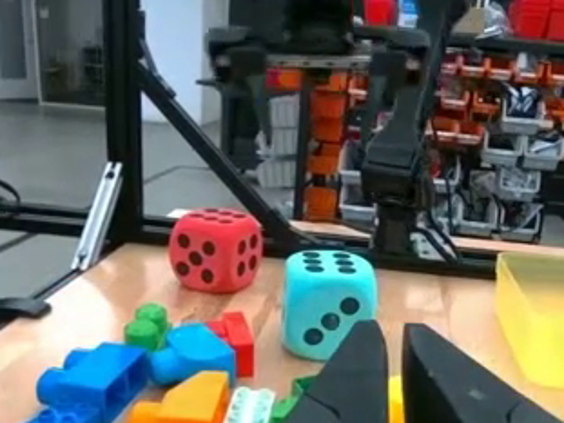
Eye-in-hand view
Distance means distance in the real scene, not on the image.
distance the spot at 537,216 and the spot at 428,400 About 240.3 cm.
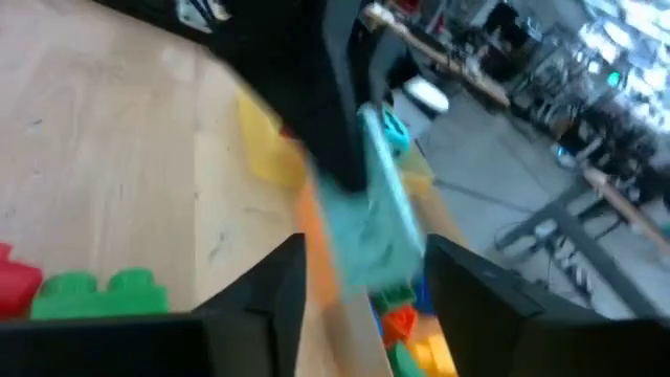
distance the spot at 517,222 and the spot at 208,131 About 325.5 cm.
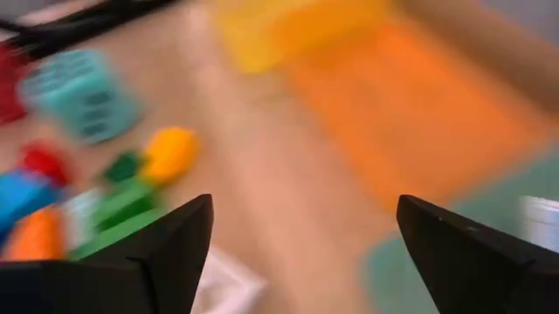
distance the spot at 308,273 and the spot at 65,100 About 31.0 cm.
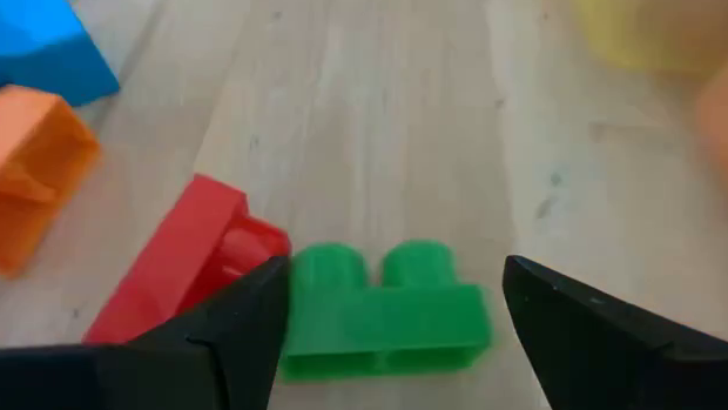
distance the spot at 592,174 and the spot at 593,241 About 3.6 cm.
